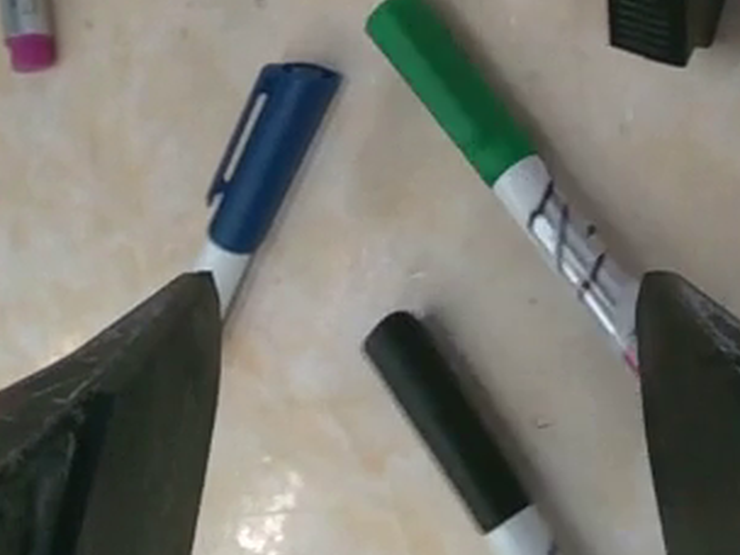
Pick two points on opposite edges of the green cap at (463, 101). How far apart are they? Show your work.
True size ≈ 3.8 cm
Endpoints: (386, 3), (512, 163)
Apparent size = √((512 - 386)² + (163 - 3)²) = 204 px
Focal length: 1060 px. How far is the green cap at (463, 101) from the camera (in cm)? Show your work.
Depth = focal length · true size / apparent size = 1060 · 3.8 / 204 = 19.7 cm
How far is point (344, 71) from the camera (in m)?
0.211
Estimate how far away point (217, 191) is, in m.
0.218
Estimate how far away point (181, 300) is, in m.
0.119
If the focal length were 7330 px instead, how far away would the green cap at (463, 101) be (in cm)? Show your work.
Depth = focal length · true size / apparent size = 7330 · 3.8 / 204 = 136.5 cm
